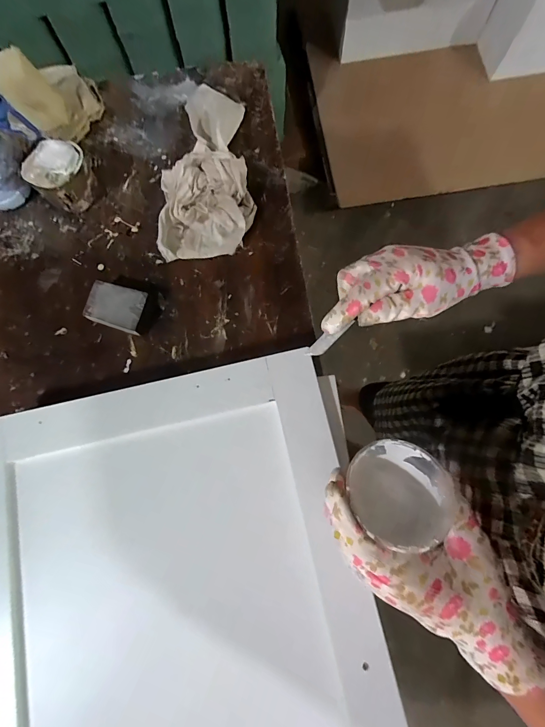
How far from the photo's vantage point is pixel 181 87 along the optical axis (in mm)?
472

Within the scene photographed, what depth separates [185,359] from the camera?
0.389 meters

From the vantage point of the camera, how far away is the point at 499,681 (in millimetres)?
211

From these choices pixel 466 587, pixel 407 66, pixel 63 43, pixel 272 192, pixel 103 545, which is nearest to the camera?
pixel 466 587

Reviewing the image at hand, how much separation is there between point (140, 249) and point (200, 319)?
12.5cm

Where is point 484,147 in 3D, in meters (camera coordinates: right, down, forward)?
(0.853, -0.868, 1.325)

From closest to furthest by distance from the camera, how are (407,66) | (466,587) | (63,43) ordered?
(466,587) < (63,43) < (407,66)

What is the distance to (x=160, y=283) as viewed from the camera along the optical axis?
0.412 m

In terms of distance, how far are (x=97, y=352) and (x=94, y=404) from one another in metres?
0.098

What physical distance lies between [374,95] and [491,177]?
59.2 cm

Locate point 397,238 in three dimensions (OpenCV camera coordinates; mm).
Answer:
(497, -499, 1316)

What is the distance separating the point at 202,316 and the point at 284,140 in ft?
3.480

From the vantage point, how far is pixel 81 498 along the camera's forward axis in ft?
1.015

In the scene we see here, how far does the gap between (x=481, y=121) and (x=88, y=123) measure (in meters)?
1.488

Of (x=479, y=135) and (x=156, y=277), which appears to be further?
(x=479, y=135)

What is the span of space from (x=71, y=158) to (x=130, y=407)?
0.310m

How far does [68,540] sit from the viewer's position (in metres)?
0.301

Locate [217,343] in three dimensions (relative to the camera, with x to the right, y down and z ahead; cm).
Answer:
(-6.6, -2.4, 39.5)

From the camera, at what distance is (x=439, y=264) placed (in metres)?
0.270

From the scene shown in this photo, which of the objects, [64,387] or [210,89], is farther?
[210,89]

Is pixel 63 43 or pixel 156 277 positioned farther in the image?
pixel 63 43

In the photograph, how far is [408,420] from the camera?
0.577 metres

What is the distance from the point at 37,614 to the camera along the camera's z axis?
0.941 ft
